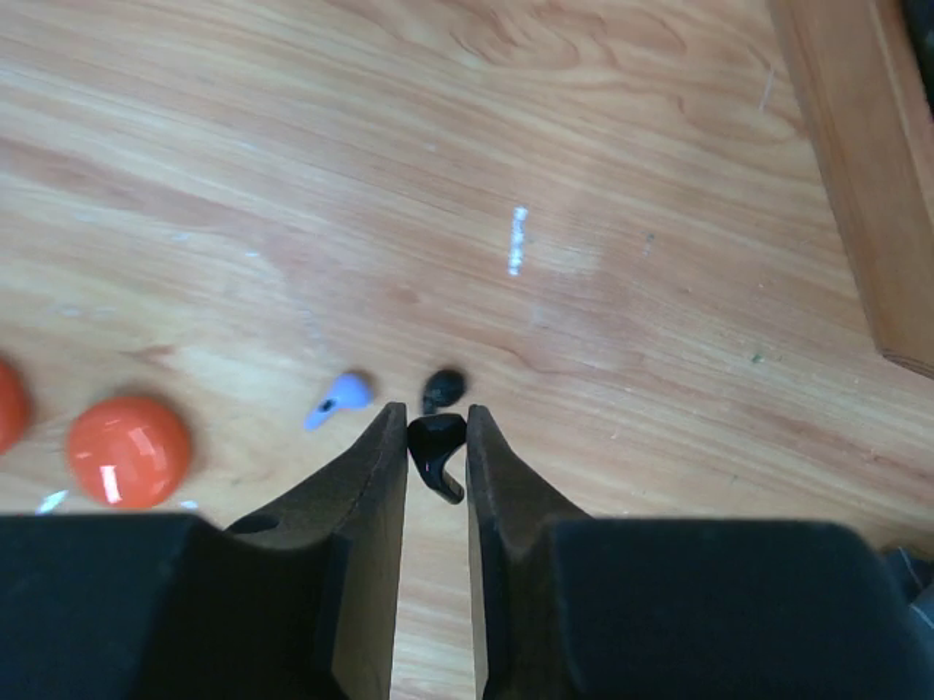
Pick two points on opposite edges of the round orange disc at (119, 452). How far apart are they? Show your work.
Real span ≈ 4.8 cm
Opposite edges: (67, 452), (190, 452)
Span in the image = 190 - 67 = 123 px
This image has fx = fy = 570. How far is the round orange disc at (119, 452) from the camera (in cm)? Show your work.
Distance from the camera = focal length * real span / span in the image = 570 * 4.8 / 123 = 22.2 cm
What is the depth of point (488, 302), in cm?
22.7
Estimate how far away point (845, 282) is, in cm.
22.0
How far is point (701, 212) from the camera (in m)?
0.215
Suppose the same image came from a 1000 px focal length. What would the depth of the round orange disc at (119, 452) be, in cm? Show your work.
Distance from the camera = focal length * real span / span in the image = 1000 * 4.8 / 123 = 39.0 cm
